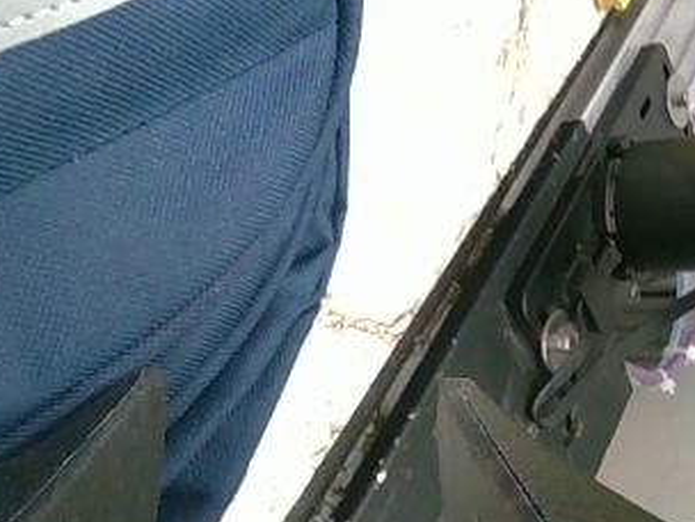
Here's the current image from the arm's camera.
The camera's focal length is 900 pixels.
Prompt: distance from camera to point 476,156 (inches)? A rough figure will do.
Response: Roughly 14 inches.

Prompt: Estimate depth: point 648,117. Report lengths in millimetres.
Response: Roughly 465 millimetres.

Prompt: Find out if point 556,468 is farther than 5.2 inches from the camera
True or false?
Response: False.

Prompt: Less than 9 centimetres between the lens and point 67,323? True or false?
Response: False.

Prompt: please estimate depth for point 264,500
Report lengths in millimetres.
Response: Roughly 269 millimetres.

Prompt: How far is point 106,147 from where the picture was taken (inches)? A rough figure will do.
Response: Roughly 6 inches.

